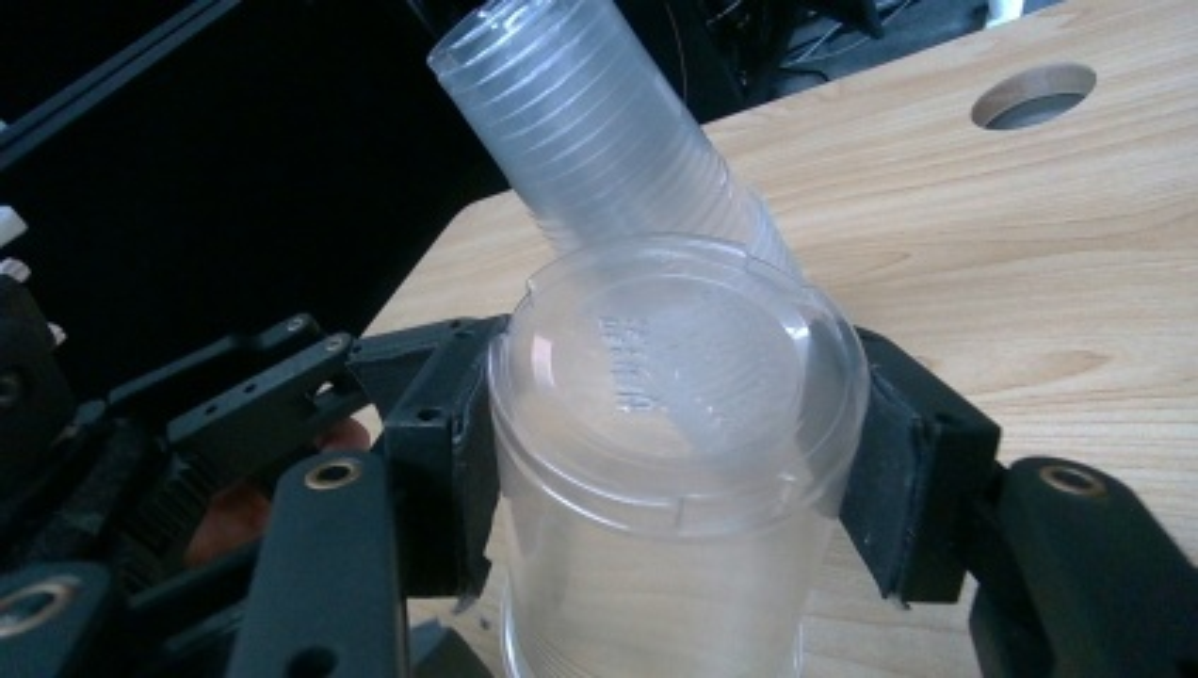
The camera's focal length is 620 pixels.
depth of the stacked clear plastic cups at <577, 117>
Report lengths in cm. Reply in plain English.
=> Looks like 16 cm.
